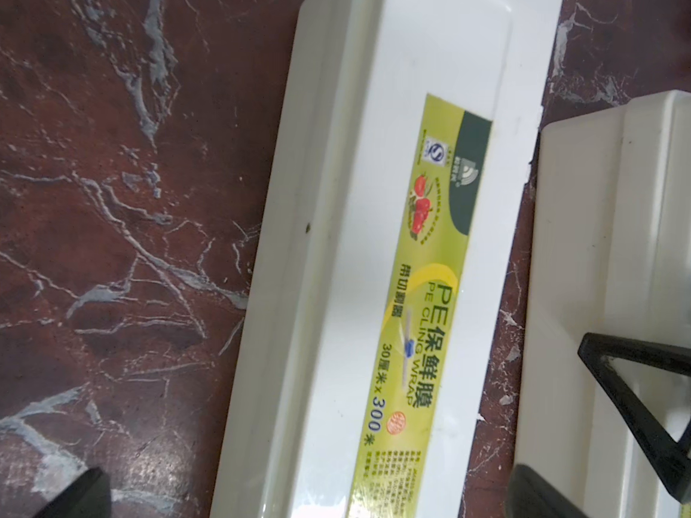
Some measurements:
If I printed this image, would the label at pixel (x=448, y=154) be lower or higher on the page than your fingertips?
higher
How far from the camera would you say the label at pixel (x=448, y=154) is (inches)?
5.4 inches
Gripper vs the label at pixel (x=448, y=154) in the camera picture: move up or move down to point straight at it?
up
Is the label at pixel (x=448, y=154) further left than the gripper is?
no
